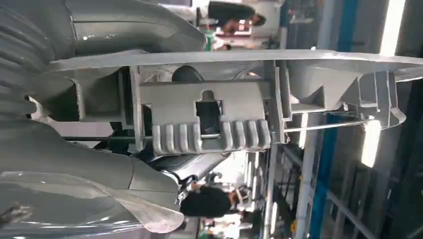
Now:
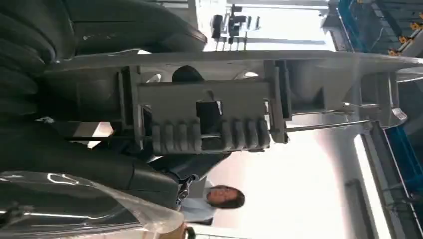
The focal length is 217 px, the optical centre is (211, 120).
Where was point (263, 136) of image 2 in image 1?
moved
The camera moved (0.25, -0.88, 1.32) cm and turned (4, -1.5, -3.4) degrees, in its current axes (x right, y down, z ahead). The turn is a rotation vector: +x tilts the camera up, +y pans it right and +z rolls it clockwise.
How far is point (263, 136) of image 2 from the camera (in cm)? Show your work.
In image 1: it moved, so can't triangulate
Depth by eye: about 8.3 cm
